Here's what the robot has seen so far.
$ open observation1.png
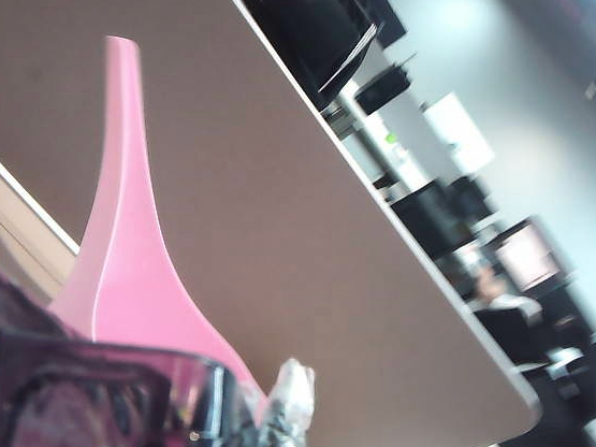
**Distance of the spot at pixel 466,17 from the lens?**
4.34 m

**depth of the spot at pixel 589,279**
4.77 m

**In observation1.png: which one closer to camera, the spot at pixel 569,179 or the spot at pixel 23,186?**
the spot at pixel 23,186

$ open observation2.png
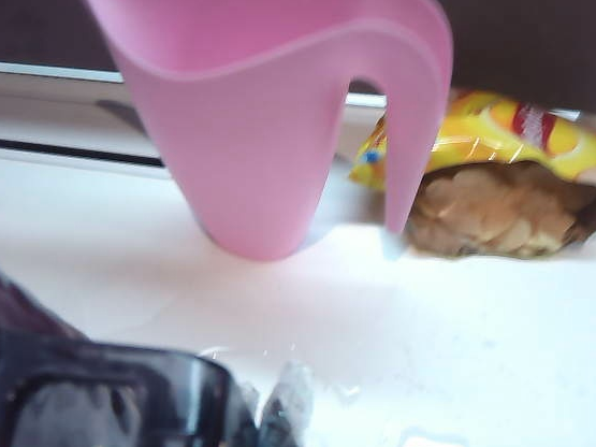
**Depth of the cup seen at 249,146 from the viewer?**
0.29 m

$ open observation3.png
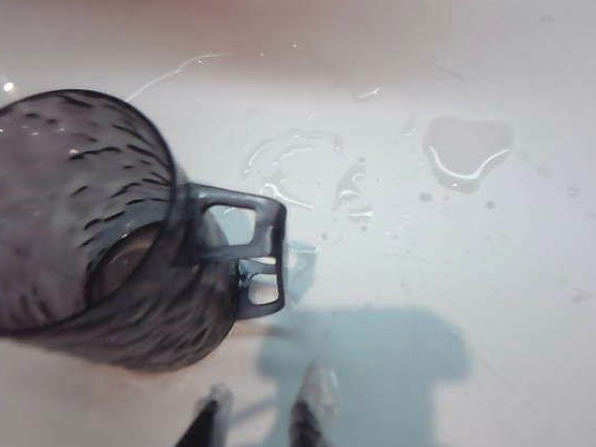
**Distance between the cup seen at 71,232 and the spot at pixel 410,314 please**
0.14 m

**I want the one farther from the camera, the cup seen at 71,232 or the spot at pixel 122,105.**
the cup seen at 71,232

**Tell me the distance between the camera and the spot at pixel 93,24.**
0.30 m

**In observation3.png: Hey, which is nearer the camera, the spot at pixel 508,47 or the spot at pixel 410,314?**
the spot at pixel 410,314

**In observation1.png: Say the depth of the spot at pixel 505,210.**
4.70 m

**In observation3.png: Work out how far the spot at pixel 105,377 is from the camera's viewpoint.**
0.22 m

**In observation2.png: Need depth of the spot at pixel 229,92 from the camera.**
0.26 m

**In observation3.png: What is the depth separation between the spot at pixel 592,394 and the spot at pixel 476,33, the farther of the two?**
0.07 m

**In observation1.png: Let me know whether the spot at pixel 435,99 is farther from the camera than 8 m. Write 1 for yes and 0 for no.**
0

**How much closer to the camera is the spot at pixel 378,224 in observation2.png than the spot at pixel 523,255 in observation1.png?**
3.59 m

